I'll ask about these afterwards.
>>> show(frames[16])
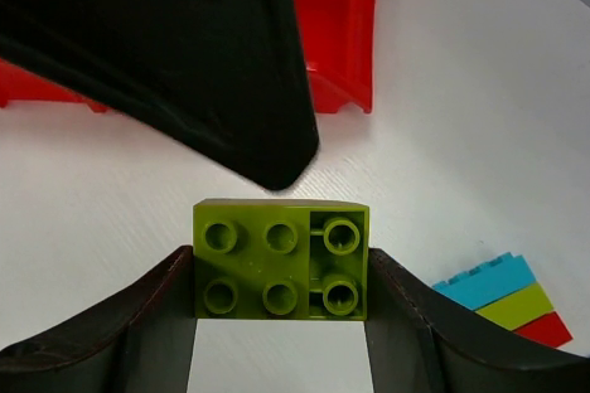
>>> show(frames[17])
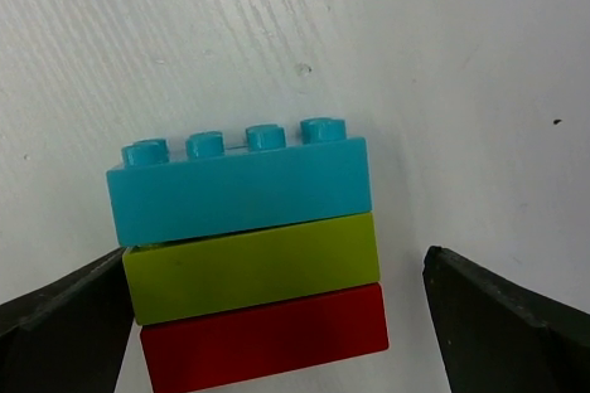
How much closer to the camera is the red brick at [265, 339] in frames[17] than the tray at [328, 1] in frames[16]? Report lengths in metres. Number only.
0.27
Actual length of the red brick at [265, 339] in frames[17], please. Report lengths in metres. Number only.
0.06
